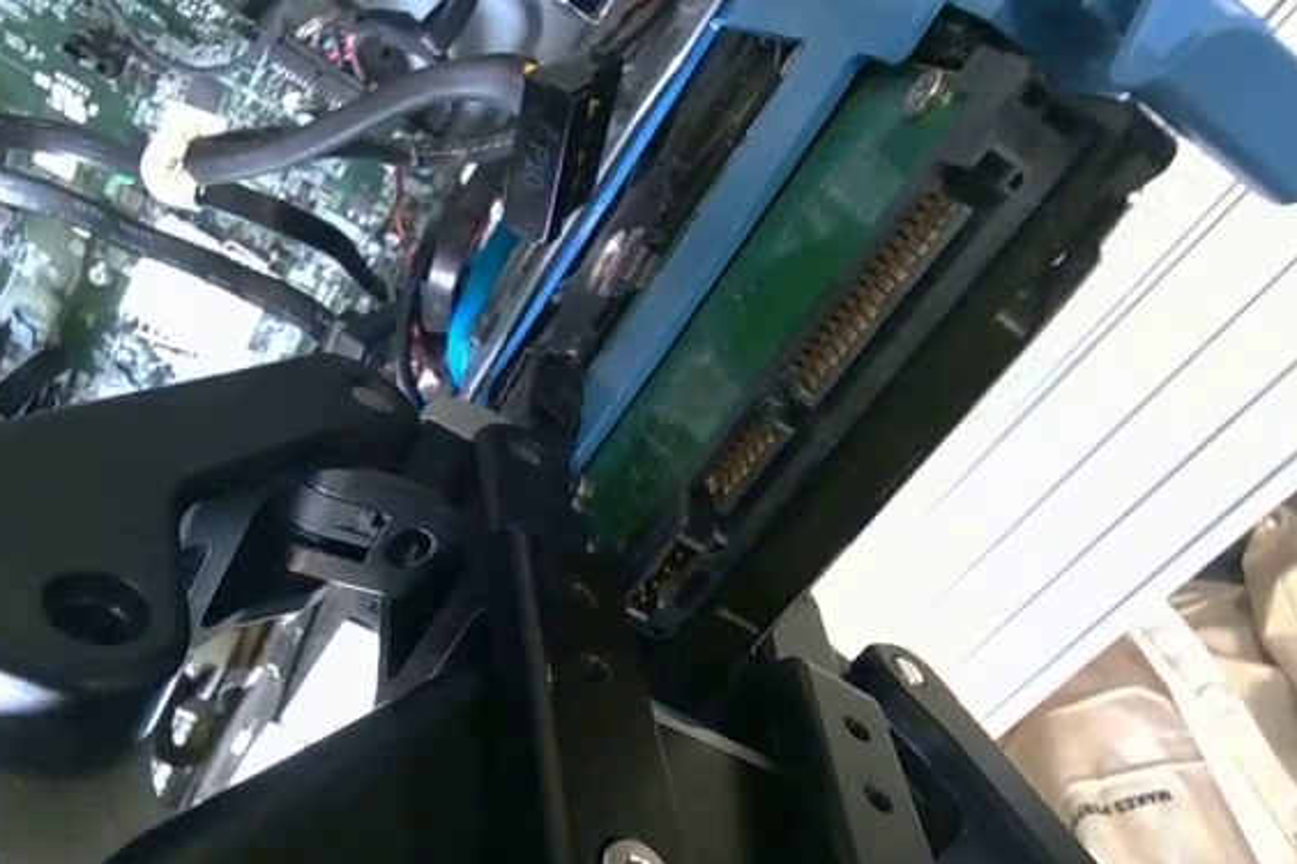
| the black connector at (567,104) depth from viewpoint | 4.4 inches |
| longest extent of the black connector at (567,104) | 0.9 inches |
